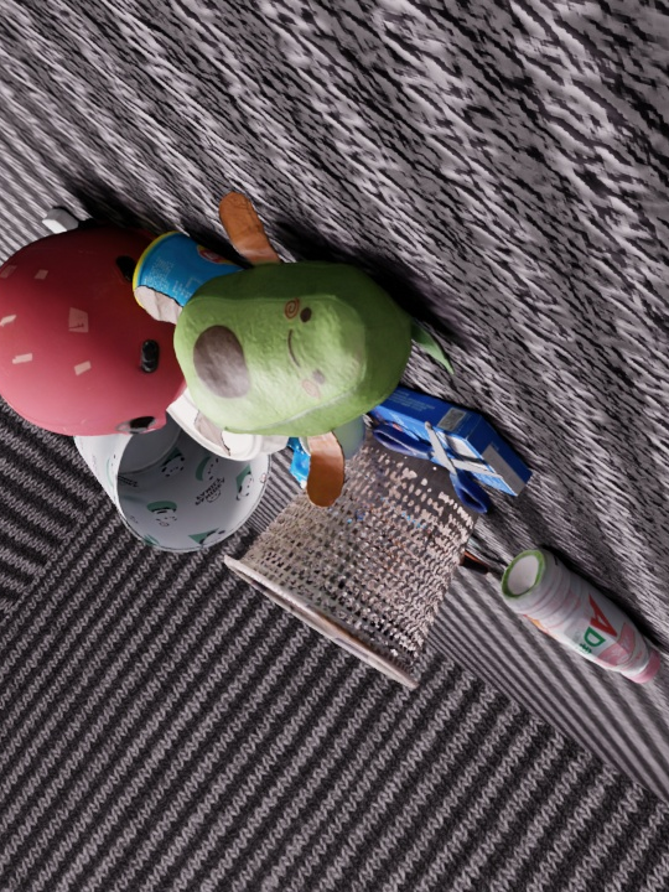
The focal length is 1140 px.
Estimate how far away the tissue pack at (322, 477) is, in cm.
147.3
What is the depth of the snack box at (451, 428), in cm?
94.0
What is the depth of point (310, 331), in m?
0.75
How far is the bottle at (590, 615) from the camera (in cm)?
115.2
